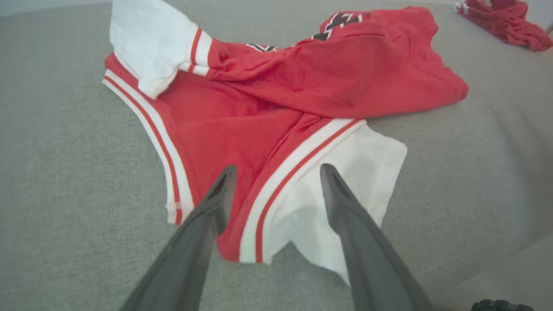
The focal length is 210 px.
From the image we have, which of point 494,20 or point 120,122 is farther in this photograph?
point 494,20

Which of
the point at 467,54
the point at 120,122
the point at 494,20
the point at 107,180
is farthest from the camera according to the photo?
the point at 494,20

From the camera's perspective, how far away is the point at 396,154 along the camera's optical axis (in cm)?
19.6

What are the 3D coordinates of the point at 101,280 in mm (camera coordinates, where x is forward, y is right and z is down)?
(132, -116, 77)

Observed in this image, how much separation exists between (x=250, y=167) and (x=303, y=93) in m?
0.079

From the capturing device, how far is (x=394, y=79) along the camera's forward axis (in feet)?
0.690

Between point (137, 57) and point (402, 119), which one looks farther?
point (402, 119)

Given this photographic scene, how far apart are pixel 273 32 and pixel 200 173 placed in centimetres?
21.9

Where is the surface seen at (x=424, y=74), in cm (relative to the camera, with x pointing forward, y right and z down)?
(22.9, 16.6, -10.1)

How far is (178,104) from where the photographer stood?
188 mm

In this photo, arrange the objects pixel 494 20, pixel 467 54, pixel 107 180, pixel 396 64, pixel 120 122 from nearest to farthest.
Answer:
pixel 107 180
pixel 120 122
pixel 396 64
pixel 467 54
pixel 494 20

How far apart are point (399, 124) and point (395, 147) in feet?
0.115

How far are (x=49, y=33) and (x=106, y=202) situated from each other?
0.277 m

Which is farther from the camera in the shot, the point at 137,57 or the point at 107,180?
the point at 137,57

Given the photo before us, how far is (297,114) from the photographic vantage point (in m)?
0.183

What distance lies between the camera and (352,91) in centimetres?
18.5

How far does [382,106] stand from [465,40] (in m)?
0.283

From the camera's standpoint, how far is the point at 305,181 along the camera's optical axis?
0.519ft

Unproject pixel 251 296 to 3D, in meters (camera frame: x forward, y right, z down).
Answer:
(0.139, -0.017, 0.089)

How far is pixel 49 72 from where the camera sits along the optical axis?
0.206 m

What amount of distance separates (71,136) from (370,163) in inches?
10.31

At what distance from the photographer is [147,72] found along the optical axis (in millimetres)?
184

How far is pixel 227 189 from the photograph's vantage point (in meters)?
0.091
